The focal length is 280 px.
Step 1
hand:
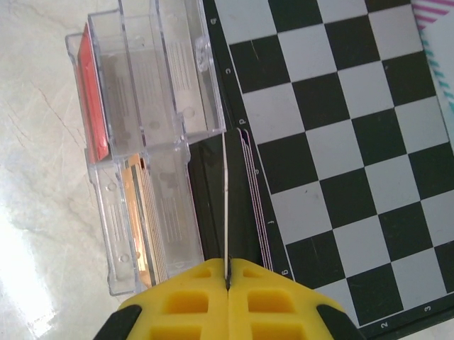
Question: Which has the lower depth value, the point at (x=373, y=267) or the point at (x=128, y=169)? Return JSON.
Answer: {"answer": "point at (x=128, y=169)"}

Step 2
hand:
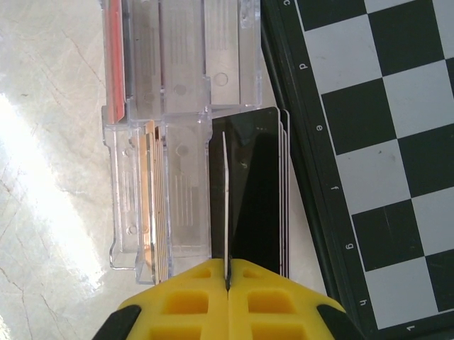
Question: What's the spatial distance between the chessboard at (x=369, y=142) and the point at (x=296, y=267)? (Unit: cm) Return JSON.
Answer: {"answer_cm": 11.1}

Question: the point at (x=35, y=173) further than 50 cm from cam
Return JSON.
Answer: {"answer": false}

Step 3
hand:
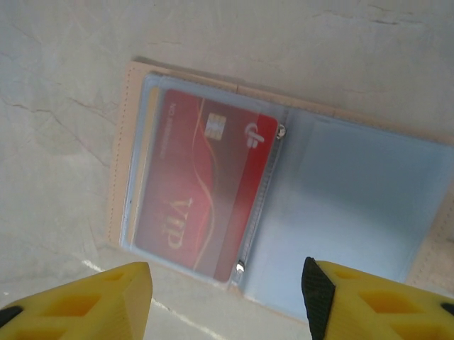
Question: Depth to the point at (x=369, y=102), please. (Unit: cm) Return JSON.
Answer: {"answer_cm": 11.5}

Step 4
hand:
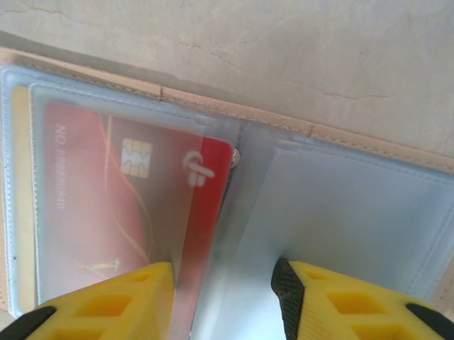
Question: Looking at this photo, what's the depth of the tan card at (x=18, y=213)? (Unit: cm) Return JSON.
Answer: {"answer_cm": 9.4}

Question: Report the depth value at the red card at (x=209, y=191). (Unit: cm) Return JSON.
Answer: {"answer_cm": 8.1}

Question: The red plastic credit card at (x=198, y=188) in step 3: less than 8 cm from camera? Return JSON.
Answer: {"answer": false}

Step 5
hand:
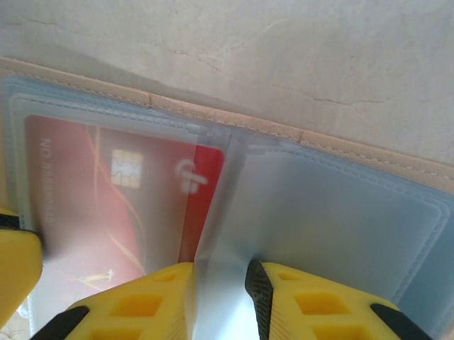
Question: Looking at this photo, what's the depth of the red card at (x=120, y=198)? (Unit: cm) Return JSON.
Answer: {"answer_cm": 8.5}

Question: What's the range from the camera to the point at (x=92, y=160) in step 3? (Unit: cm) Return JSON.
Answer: {"answer_cm": 15.9}

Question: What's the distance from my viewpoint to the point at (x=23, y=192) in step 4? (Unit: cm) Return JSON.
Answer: {"answer_cm": 9.1}

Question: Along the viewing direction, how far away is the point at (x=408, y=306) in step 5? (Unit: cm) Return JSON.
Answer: {"answer_cm": 8.7}

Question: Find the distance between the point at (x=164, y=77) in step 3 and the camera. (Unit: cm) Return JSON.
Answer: {"answer_cm": 13.0}

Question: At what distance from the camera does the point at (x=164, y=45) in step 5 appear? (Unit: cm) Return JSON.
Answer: {"answer_cm": 7.6}

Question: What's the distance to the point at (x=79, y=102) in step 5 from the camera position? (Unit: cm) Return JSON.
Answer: {"answer_cm": 7.9}

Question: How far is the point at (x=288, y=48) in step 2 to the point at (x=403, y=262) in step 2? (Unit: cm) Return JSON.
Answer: {"answer_cm": 15.6}

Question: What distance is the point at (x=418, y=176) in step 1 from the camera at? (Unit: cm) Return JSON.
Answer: {"answer_cm": 22.5}

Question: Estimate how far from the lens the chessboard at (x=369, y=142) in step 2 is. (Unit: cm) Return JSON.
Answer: {"answer_cm": 17.5}

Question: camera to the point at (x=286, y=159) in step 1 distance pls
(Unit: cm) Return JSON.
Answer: {"answer_cm": 21.3}

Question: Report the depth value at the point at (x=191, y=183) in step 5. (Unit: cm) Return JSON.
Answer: {"answer_cm": 8.0}

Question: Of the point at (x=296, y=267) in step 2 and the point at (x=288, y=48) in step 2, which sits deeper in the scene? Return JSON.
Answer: {"answer": "point at (x=296, y=267) in step 2"}

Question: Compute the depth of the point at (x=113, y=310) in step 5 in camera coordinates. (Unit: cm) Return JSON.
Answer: {"answer_cm": 6.3}

